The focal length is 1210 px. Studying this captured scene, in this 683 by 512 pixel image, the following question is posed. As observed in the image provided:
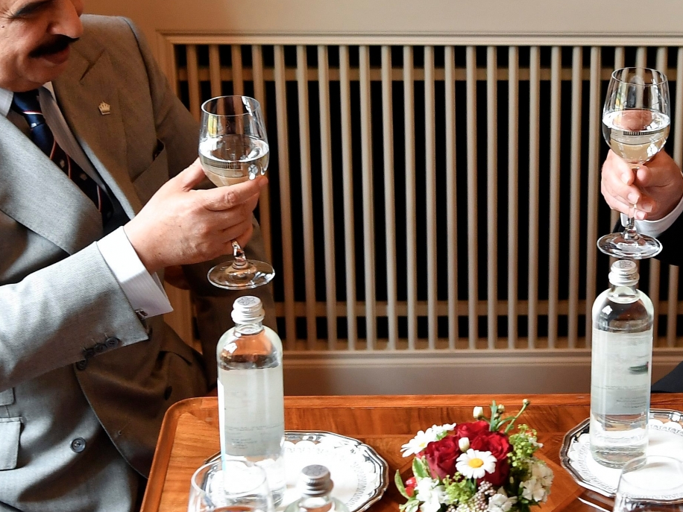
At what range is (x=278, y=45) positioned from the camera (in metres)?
2.84

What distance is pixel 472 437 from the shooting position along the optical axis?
4.19 ft

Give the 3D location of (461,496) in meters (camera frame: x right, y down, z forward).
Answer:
(0.13, 0.25, 1.26)

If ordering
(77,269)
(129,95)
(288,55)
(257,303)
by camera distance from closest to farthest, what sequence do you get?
(257,303) < (77,269) < (129,95) < (288,55)

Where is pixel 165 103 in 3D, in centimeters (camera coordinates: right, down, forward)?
(-31, -27, 222)

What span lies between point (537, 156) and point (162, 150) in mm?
1067

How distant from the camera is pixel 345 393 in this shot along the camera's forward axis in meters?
3.20

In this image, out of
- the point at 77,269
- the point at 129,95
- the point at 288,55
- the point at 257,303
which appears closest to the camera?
the point at 257,303

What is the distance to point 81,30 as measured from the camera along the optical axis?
1.90 metres

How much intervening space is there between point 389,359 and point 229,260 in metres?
1.01

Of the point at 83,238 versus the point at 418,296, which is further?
the point at 418,296

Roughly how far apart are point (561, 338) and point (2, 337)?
1.81 metres

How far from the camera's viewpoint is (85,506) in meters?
1.89

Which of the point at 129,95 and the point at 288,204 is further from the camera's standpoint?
the point at 288,204

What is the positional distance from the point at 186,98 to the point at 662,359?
1377 millimetres

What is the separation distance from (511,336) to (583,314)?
20 cm

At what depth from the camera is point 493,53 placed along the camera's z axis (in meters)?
2.81

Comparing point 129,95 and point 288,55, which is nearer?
point 129,95

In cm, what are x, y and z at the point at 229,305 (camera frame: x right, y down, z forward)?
(-20, 9, 219)

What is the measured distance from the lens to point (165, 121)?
2.22 m

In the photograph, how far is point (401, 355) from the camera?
3155 millimetres

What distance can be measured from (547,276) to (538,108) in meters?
0.48

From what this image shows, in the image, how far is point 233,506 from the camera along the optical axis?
1.21 m
